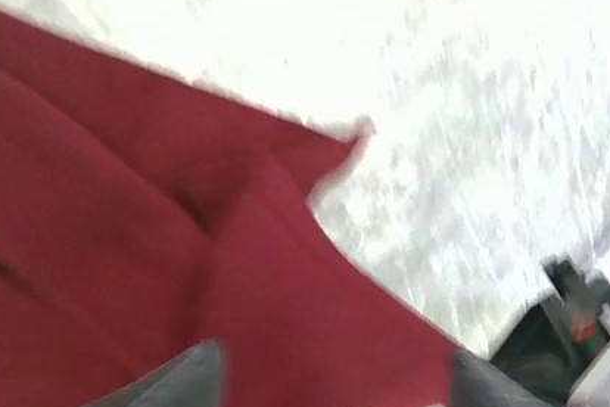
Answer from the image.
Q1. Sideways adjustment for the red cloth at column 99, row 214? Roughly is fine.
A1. 6 in to the left

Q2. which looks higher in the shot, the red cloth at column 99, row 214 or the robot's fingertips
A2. the red cloth at column 99, row 214

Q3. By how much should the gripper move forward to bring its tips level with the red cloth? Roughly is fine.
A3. 6 in

